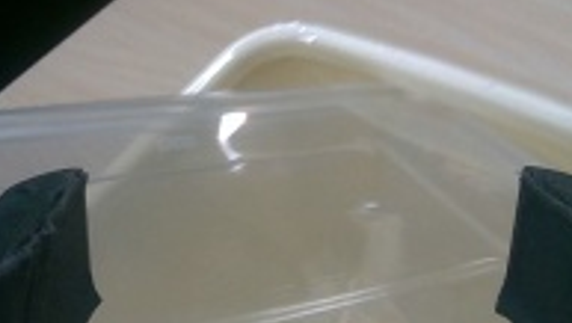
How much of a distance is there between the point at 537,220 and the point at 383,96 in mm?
127

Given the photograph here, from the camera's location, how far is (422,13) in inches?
17.68

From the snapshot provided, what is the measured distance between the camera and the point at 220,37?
19.33 inches

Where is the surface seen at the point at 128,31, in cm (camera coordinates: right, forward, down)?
(-13.2, 53.0, -10.9)

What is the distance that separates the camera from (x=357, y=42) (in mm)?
220

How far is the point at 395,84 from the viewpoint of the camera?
0.214 meters

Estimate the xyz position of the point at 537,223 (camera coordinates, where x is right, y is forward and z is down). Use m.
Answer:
(0.035, 0.092, 0.009)

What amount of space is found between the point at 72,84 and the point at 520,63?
0.330m

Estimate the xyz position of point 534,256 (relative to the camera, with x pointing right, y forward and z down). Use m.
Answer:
(0.035, 0.093, 0.013)

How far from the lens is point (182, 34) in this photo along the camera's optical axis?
1.663 ft

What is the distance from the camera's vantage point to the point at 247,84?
0.786 feet

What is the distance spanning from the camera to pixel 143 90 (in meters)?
0.476

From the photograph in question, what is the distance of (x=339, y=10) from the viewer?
18.67 inches

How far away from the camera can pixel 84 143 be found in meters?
0.193
